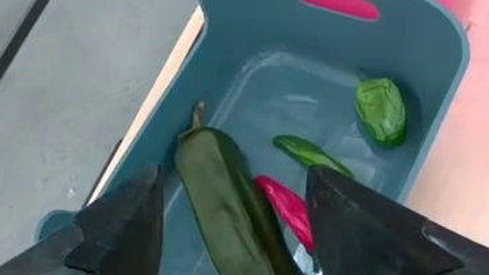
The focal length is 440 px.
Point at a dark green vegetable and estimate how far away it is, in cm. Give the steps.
Position in the image: (239, 229)
Opposite edges: (205, 244), (276, 215)
Apparent size = √((276 - 205)² + (244 - 215)²) = 77 px
Real size ≈ 4.4 cm
Distance from the camera = focal length × real size / apparent size = 440 × 4.4 / 77 = 25.1 cm
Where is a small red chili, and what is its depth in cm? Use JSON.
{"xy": [290, 207], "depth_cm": 24.7}
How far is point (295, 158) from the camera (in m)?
0.27
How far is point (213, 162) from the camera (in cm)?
25.0
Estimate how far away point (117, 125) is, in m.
1.34
